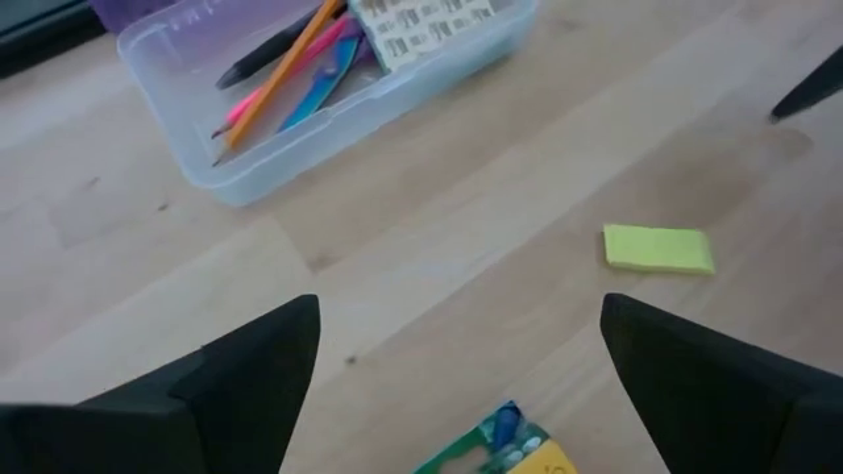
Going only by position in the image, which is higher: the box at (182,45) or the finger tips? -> the box at (182,45)
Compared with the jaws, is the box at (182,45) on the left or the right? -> left
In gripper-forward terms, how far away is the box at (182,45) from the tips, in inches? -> 7.2 inches
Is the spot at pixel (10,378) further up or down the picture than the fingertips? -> down
